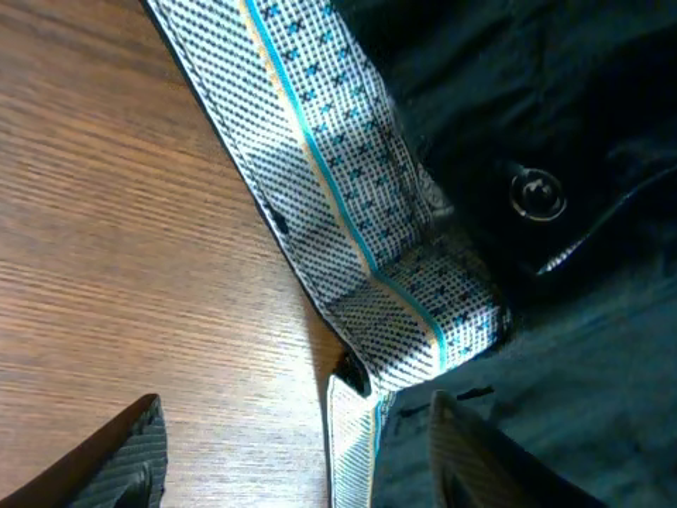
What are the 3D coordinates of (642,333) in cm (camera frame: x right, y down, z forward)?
(13.1, 3.4, 20.8)

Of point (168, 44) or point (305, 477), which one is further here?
point (305, 477)

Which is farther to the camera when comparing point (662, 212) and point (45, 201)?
point (662, 212)

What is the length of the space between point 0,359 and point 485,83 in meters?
0.16

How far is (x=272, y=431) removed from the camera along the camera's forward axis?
0.576 feet

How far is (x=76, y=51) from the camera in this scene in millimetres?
98

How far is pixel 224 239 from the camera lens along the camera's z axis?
0.13 metres

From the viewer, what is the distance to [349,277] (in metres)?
0.14

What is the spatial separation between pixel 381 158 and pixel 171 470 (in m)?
0.14

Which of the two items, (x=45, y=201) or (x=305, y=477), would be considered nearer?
(x=45, y=201)

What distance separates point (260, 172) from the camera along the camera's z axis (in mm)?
122

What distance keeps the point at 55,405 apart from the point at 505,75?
170 millimetres

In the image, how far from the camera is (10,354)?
0.417 feet

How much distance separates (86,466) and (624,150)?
17.0cm

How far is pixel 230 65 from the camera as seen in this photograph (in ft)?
0.35

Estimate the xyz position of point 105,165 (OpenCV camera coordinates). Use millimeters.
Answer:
(-59, -22, 111)

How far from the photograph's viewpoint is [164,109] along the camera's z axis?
10.9 centimetres

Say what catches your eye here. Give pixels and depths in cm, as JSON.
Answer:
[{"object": "waistband", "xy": [357, 212], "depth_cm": 13.5}]
